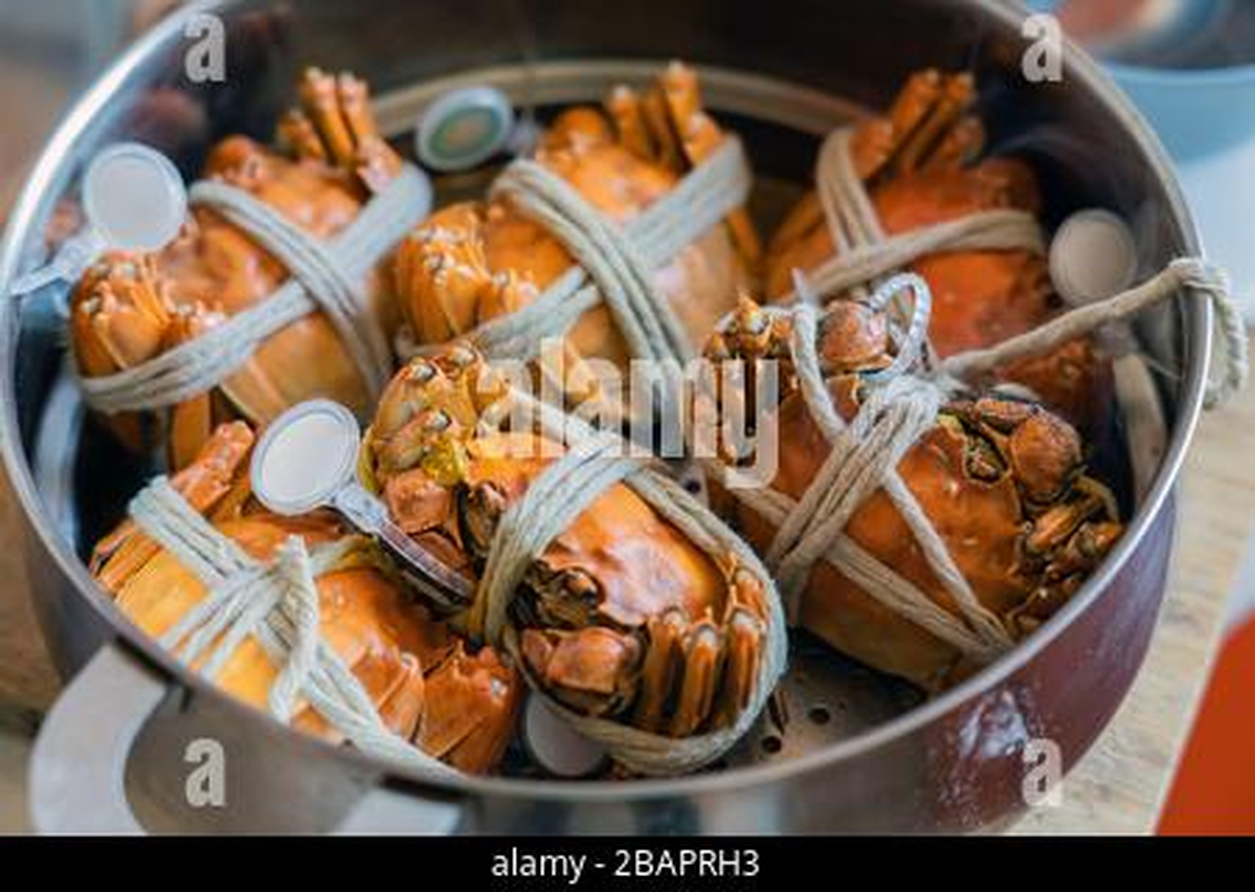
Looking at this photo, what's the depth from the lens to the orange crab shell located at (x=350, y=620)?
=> 538 millimetres
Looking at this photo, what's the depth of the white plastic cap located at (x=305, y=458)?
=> 545 millimetres
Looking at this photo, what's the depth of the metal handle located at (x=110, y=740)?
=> 488 millimetres
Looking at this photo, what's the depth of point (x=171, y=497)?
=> 553 millimetres
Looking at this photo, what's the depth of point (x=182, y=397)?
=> 587 millimetres
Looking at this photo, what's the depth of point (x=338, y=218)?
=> 618 millimetres
